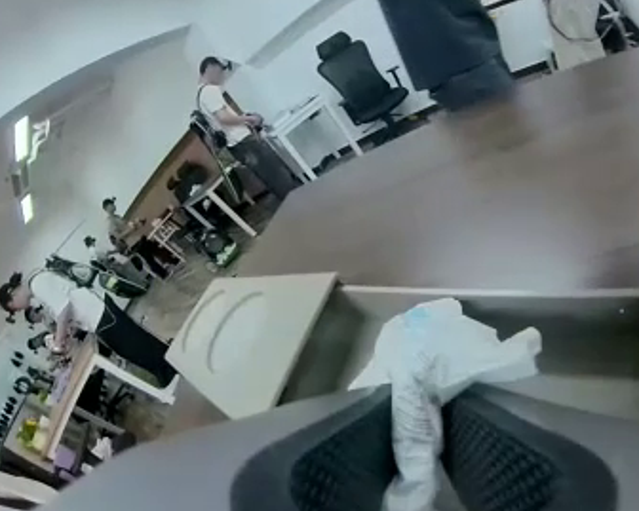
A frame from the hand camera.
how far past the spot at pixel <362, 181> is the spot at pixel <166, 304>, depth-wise Depth difference is 3703 mm.
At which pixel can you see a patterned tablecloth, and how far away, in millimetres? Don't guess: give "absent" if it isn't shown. absent
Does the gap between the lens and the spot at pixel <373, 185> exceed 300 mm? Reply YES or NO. YES.
